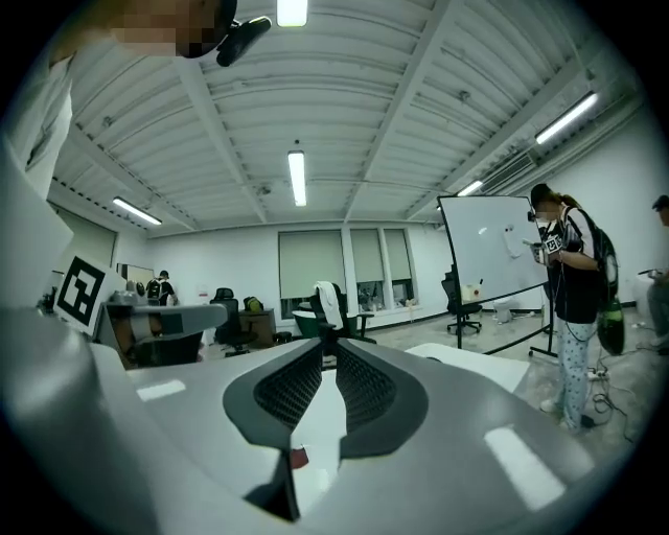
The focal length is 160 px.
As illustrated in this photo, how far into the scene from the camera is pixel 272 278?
3.348 metres

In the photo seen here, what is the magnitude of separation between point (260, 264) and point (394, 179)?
10.612ft

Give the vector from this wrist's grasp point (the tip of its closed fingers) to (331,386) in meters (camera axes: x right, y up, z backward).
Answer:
(0.001, -0.601, -0.606)

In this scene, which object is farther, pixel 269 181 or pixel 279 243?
pixel 279 243

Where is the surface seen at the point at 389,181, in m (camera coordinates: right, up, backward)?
(1.021, 1.481, -2.582)

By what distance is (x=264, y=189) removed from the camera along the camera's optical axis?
1994 mm

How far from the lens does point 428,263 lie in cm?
383.0

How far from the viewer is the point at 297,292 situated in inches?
136.05

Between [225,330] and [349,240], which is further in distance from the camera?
[349,240]

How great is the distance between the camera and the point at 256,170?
6.615 feet

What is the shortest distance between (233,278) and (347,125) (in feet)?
11.574

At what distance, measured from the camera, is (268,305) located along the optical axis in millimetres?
3233

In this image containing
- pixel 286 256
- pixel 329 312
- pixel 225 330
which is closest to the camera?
pixel 329 312

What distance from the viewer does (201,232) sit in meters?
3.257

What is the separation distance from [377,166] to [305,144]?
45.61 inches

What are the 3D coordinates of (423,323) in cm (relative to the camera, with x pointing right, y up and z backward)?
(216.8, -144.4, -332.8)

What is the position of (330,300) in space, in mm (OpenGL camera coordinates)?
(-25, -444, -1837)

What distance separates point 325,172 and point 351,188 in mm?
664

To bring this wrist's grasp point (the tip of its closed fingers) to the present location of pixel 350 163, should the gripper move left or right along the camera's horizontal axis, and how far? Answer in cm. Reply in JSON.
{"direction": "right", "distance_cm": 27.2}

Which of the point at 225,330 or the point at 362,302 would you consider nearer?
the point at 225,330

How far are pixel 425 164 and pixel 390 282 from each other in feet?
8.440

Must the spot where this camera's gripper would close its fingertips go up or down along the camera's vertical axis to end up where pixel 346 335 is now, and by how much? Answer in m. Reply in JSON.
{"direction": "down", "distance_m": 0.832}

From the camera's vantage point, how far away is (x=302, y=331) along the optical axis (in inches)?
100.87

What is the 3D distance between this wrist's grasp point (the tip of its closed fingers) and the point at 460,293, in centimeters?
127.0

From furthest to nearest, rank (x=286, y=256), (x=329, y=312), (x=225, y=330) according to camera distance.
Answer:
(x=286, y=256) → (x=225, y=330) → (x=329, y=312)

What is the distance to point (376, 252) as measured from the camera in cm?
385.5

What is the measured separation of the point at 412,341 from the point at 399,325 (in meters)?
0.987
